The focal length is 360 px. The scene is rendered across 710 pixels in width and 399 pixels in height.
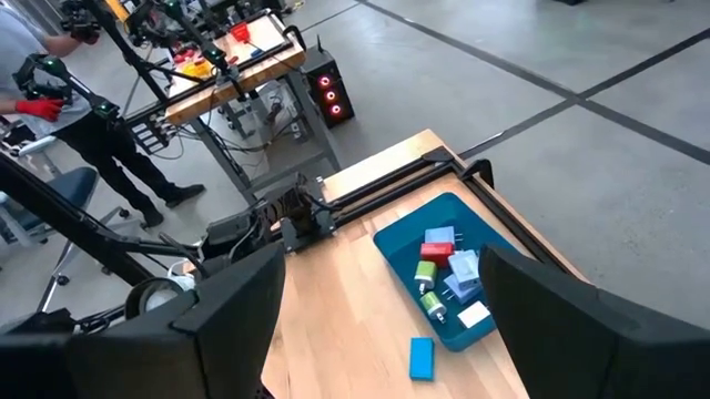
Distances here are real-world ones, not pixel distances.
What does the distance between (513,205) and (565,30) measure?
1.864 m

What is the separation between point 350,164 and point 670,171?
167.6 centimetres

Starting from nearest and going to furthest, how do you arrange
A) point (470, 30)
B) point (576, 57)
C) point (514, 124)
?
1. point (514, 124)
2. point (576, 57)
3. point (470, 30)

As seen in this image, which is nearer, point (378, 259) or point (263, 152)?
point (378, 259)

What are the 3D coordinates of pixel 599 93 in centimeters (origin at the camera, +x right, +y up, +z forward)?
(147.1, 61.7, 213.4)

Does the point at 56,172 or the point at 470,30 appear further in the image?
the point at 470,30

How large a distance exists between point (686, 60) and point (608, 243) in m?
1.466

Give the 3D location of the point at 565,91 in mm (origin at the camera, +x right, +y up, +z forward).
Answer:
(1327, 661, 2241)

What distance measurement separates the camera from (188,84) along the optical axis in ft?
6.437

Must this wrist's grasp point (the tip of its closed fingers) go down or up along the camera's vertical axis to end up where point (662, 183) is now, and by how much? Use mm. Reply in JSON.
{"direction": "up", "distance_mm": 78}

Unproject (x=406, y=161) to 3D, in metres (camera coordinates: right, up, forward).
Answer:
(0.135, 0.091, 0.919)

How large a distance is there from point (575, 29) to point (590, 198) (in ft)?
5.784

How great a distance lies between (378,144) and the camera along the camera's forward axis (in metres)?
2.487

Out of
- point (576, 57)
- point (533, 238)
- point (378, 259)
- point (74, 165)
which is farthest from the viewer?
point (74, 165)

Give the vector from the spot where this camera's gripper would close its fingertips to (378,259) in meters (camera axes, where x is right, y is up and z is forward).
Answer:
(0.042, -0.111, 0.631)

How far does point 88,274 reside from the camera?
256.4 centimetres

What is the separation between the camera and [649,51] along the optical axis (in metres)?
2.250

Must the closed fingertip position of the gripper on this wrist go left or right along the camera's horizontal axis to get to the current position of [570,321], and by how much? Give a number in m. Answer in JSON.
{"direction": "right", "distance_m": 0.031}

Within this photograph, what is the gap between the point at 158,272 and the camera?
34.31 inches

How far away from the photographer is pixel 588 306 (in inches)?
2.60

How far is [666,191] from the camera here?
1.556 meters

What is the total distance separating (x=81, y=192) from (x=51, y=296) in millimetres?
816

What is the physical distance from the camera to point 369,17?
4.437 meters

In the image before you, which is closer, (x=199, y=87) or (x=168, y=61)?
(x=199, y=87)

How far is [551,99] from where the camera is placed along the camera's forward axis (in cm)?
223.0

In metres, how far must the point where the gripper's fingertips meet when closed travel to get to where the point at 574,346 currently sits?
0.053

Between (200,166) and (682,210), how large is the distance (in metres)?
3.119
